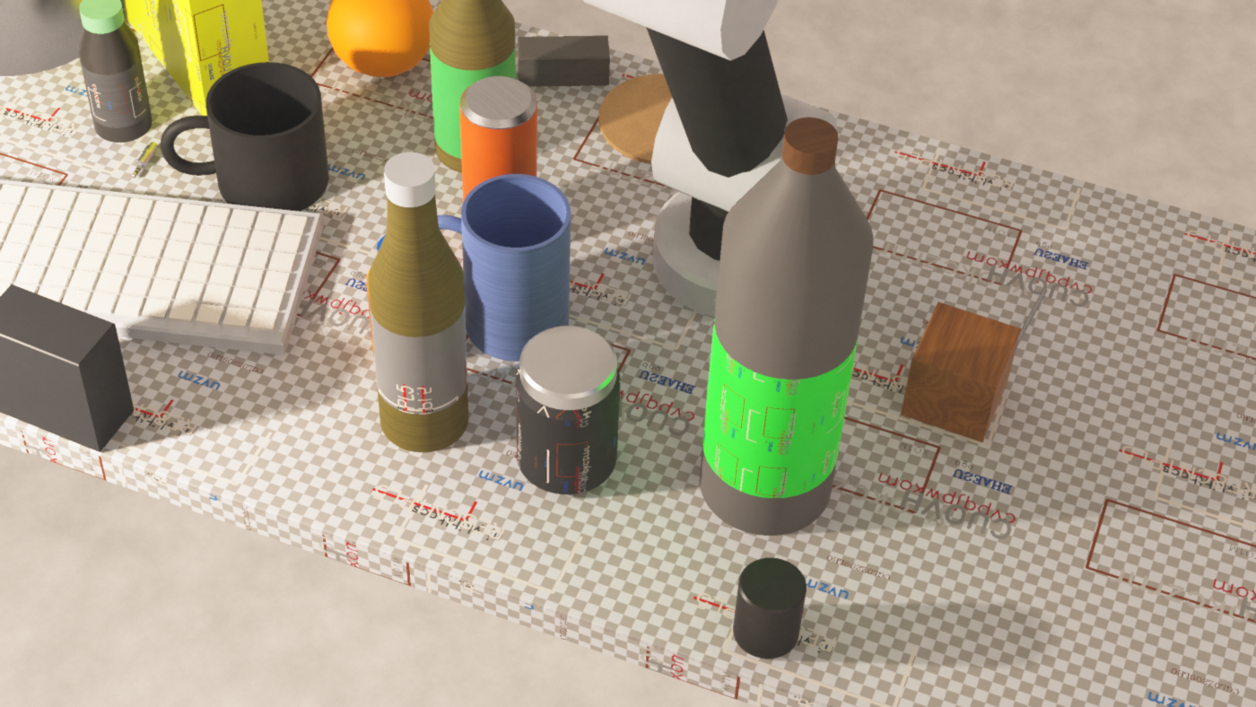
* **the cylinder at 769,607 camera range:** 1.27 metres.
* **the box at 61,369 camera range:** 1.35 metres.
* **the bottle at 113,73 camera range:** 1.55 metres.
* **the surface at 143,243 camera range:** 1.51 metres.
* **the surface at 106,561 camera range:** 2.27 metres.
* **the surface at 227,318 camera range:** 1.46 metres.
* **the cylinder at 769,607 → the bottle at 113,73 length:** 0.65 metres.
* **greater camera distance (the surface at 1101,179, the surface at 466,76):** The surface at 1101,179.
